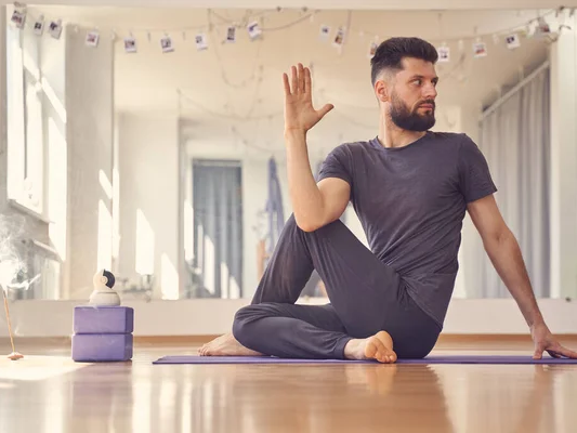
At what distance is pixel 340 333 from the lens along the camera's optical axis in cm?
266

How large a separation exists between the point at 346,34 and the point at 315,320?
3.33 metres

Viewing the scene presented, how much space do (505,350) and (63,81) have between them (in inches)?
123

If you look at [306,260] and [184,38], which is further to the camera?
[184,38]

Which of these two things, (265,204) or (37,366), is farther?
(265,204)

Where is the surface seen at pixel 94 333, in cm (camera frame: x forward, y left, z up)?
(291, 59, -36)

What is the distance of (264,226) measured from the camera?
222 inches

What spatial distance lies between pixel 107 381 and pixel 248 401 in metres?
0.61

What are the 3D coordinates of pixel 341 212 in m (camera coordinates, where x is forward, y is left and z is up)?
(2.61, -0.15, 0.01)

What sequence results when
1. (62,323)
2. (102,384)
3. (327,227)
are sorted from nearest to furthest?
(102,384) → (327,227) → (62,323)

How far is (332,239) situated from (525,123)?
3532mm

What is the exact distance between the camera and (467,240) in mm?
5672

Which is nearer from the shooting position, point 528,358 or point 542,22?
point 528,358

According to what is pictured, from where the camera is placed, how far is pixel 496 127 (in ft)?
18.8

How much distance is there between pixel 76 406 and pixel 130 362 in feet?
4.87

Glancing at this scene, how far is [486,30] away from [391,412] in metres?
4.85

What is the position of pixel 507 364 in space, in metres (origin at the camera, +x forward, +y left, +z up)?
(2.60, -0.60, -0.41)

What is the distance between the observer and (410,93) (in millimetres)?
2764

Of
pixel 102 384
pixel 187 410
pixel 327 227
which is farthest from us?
pixel 327 227

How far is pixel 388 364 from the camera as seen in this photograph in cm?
249

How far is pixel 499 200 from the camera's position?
19.0 ft

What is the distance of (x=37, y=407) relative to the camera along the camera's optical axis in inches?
56.9

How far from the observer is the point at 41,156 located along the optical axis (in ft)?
18.5
